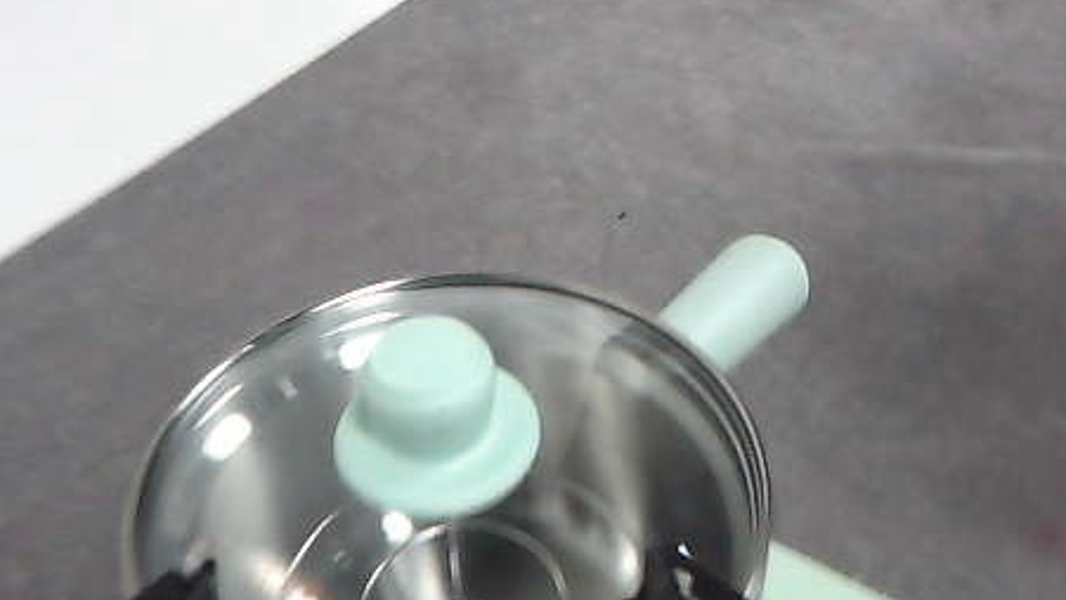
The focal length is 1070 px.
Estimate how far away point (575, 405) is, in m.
0.325
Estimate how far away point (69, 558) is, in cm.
45.2
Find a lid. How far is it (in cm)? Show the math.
Position in the image: (426, 480)
Opposite edges: (130, 573), (766, 490)
Span in the image = √((766 - 130)² + (573 - 490)²) = 641 px
Physical span ≈ 15.8 cm
Depth = focal length · physical span / span in the image = 1070 · 15.8 / 641 = 26.4 cm
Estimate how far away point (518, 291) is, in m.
0.326
